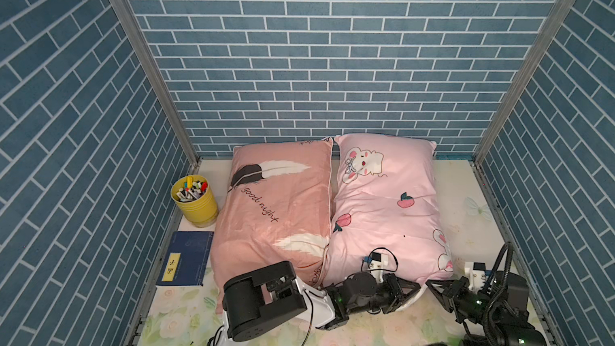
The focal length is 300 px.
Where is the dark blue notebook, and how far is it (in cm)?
(184, 263), 93.2 cm
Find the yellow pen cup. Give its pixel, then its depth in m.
(192, 193), 0.945 m
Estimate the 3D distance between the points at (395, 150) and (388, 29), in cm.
43.7
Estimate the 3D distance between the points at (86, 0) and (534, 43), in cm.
121.5
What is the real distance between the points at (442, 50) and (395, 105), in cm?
23.3
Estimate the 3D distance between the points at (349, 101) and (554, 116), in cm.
62.0
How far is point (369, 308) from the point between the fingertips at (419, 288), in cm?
15.0
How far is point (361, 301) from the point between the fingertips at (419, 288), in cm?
19.9
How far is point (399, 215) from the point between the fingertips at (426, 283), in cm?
21.9
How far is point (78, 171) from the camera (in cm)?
68.0
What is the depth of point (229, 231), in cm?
91.0
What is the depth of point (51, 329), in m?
0.614
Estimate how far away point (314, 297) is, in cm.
58.1
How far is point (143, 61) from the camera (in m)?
0.918
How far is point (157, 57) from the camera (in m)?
0.936
